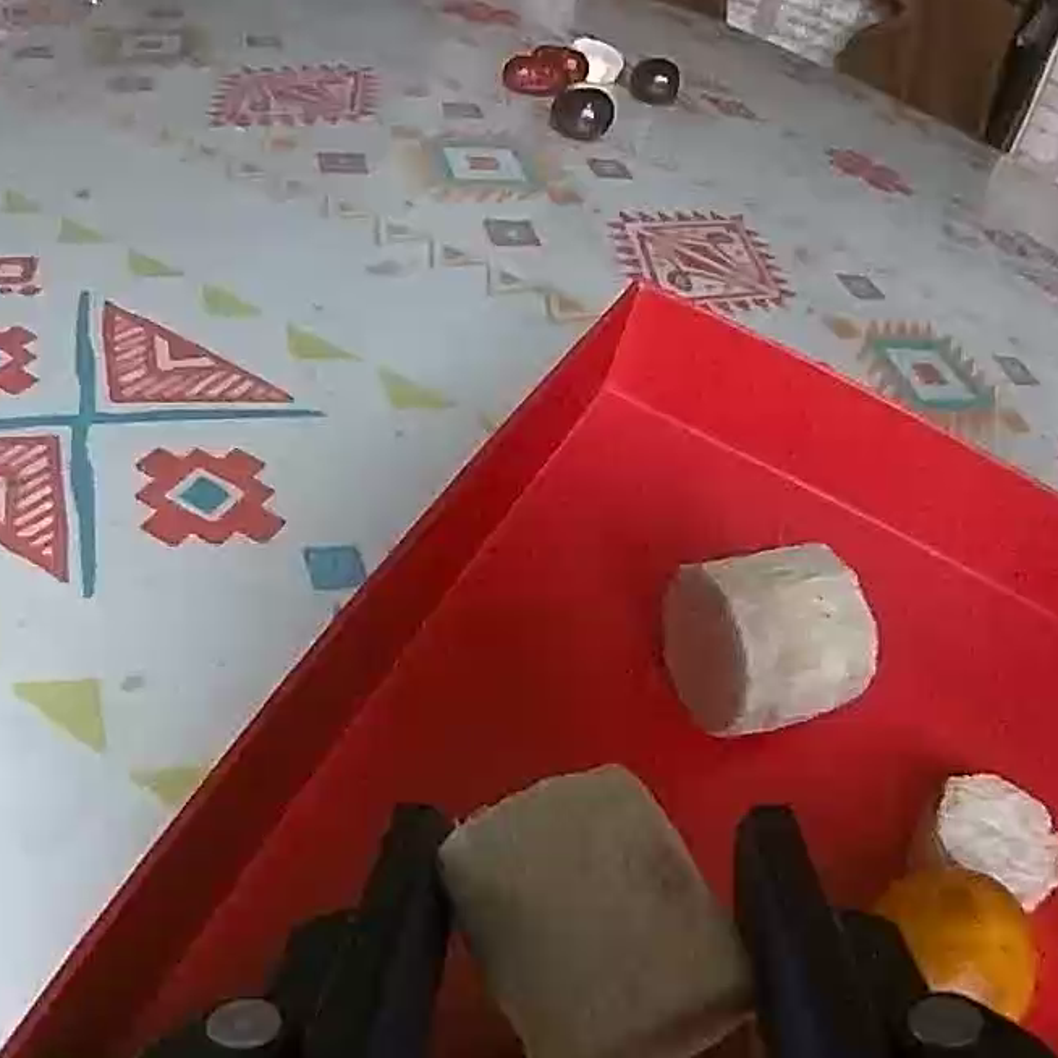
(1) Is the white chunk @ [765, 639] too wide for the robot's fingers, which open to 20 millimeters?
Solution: Yes.
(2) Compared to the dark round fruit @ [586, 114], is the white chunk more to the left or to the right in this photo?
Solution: Right.
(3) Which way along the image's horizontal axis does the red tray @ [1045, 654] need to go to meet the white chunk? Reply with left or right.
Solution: Left.
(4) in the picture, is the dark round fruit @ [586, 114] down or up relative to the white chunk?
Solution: Up.
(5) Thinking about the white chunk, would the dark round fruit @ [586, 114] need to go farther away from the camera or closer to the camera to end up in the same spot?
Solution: Closer.
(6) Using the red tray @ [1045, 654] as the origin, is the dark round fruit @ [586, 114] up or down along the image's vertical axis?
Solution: Up.
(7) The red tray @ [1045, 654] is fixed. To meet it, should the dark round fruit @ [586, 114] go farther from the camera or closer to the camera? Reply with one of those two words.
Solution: Closer.
